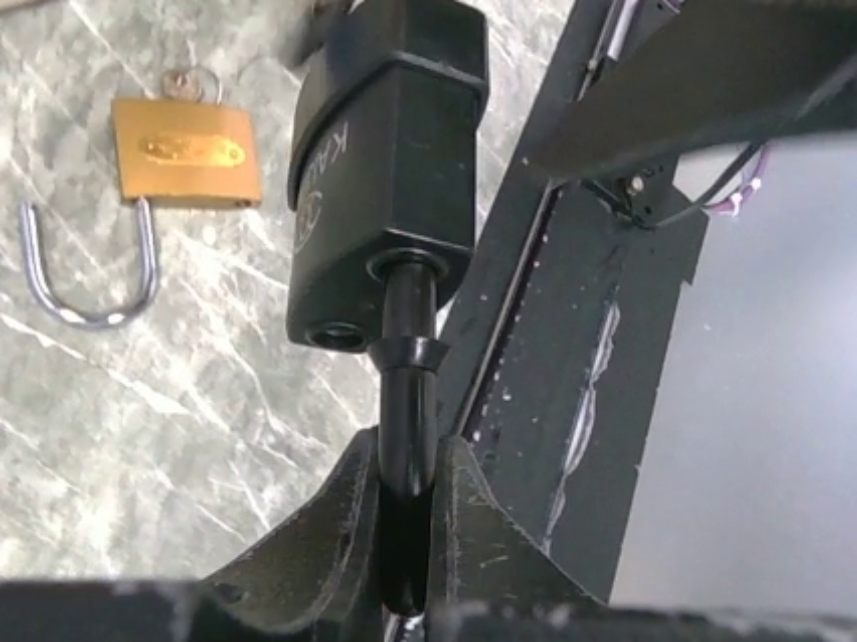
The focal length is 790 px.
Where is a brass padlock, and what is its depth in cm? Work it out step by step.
Pixel: (184, 151)
Edge pixels: (117, 153), (254, 153)
Size in pixels = 254 − 117 = 137 px
Actual size ≈ 6.4 cm
Depth = focal length × actual size ÷ size in pixels = 790 × 6.4 ÷ 137 = 36.9 cm
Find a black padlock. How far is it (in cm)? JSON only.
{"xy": [395, 93], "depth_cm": 12.4}
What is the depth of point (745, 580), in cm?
52.0
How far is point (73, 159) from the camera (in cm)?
36.6
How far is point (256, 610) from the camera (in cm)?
7.3
